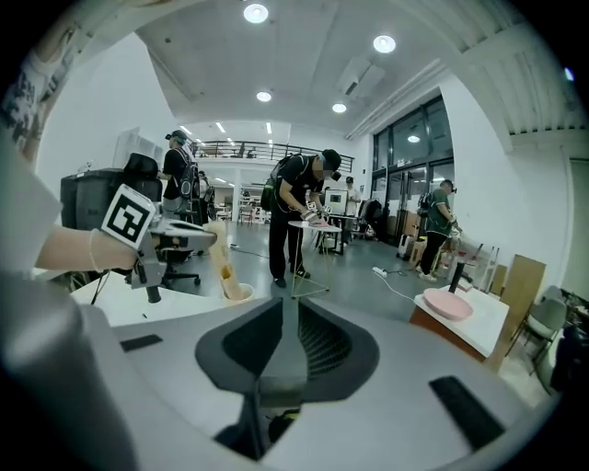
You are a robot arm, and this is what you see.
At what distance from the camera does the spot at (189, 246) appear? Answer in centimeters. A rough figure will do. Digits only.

21

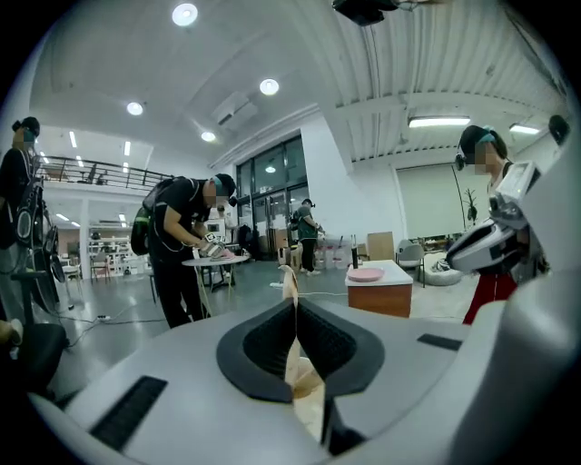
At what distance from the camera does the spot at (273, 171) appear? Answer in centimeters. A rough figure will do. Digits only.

461

